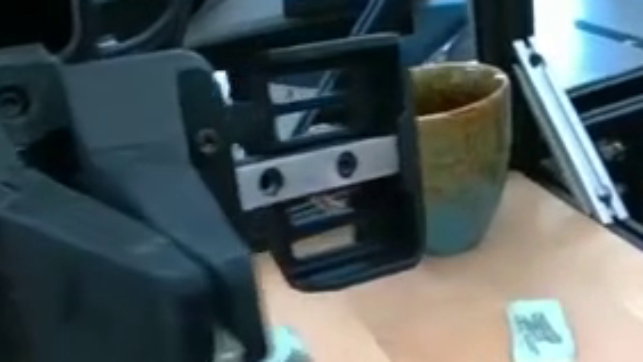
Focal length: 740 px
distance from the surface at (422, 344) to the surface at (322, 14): 56 cm
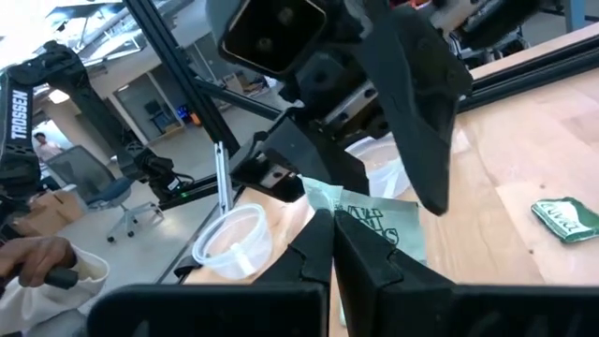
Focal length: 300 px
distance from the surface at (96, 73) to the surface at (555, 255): 575 cm
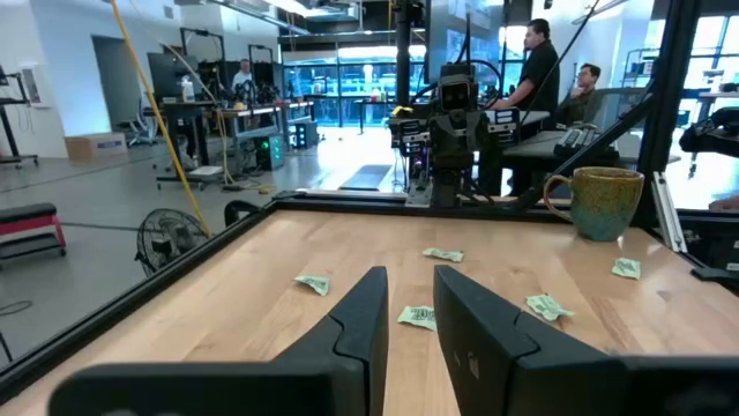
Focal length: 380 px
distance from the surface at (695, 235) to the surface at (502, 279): 45 cm
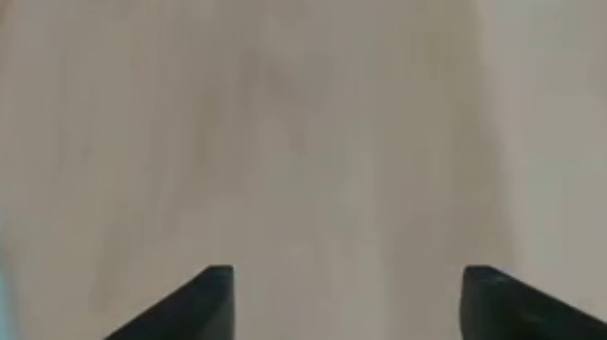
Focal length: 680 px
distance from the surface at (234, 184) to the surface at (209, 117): 3 cm
